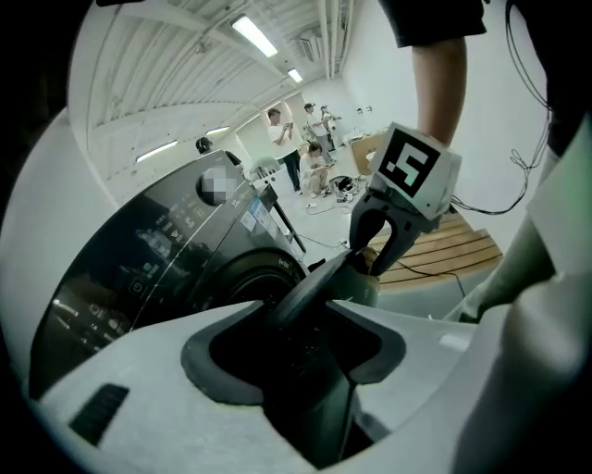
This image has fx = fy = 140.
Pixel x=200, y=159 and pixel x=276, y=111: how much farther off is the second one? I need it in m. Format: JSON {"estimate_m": 1.913}
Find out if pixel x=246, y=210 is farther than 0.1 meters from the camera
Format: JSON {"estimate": true}
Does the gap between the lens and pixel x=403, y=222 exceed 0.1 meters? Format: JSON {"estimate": true}
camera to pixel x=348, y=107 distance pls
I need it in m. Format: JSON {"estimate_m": 3.150}
